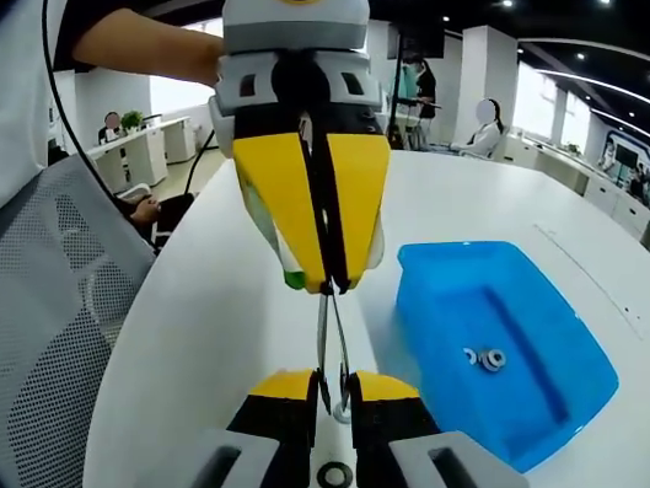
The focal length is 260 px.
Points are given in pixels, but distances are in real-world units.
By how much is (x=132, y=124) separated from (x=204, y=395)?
12.257 ft

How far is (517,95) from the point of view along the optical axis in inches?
123.23

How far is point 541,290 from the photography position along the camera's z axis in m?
0.154

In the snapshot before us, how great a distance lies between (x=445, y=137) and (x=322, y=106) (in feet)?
15.407

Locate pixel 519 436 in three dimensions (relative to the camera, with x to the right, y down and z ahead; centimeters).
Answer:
(12.3, 12.2, 9.4)

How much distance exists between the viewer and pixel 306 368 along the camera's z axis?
0.158 m

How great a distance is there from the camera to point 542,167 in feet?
6.651

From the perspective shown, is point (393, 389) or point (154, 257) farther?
point (154, 257)

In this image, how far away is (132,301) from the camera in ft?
0.716

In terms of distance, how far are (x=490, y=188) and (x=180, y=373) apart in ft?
2.052

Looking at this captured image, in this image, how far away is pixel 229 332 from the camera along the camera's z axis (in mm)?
181

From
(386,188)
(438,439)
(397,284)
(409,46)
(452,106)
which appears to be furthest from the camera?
(452,106)

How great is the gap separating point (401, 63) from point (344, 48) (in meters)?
1.841

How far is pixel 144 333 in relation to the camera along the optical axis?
0.556ft

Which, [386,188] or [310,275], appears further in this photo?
[386,188]

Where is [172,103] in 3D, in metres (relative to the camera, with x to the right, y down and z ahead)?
(-2.602, -2.393, 3.372)

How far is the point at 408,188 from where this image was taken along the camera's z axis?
44.0cm

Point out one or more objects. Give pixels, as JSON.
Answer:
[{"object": "mesh chair", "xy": [15, 362]}]
